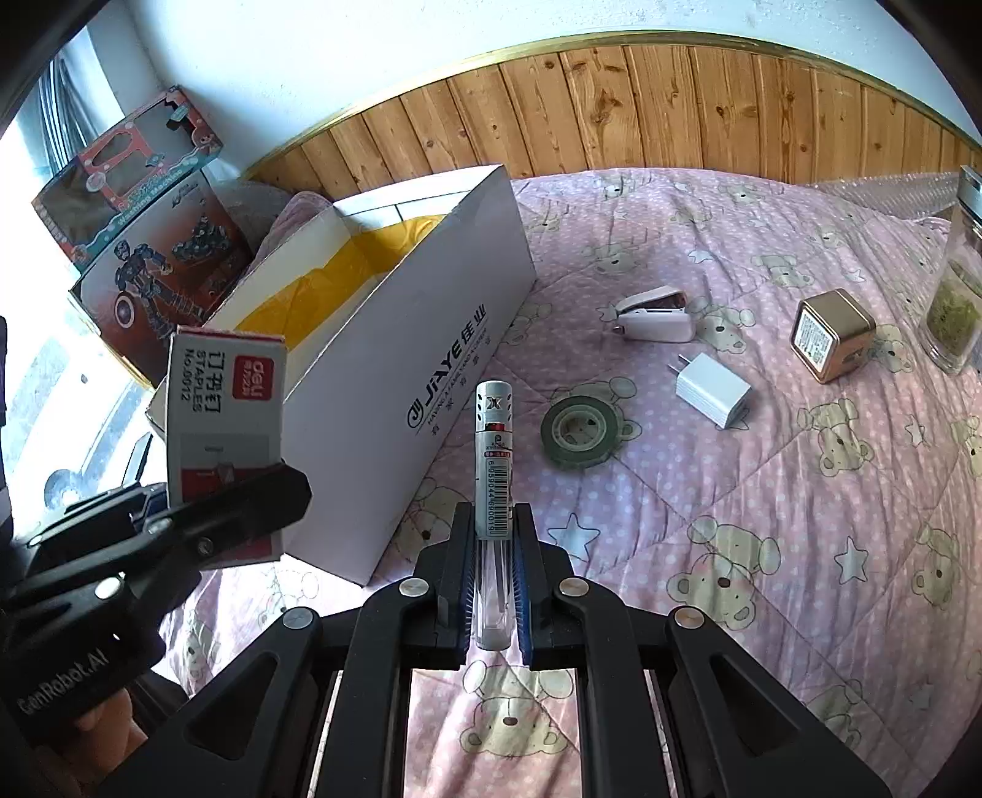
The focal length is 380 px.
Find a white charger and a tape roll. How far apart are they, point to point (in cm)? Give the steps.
White charger: at (704, 383), depth ≈ 20.4 cm
Tape roll: at (581, 428), depth ≈ 22.8 cm
Difference across the image ≈ 7.9 cm
Depth difference = 22.8 - 20.4 = 2.4 cm
Straight-line distance = √(difference across the image² + depth difference²) = √(7.9² + 2.4²) = 8.3 cm
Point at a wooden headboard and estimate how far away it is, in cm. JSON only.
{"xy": [564, 120], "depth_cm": 42.5}
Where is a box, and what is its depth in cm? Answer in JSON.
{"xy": [383, 369], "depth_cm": 19.3}
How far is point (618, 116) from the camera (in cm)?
39.0
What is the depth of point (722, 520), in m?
0.17
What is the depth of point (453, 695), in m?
0.16
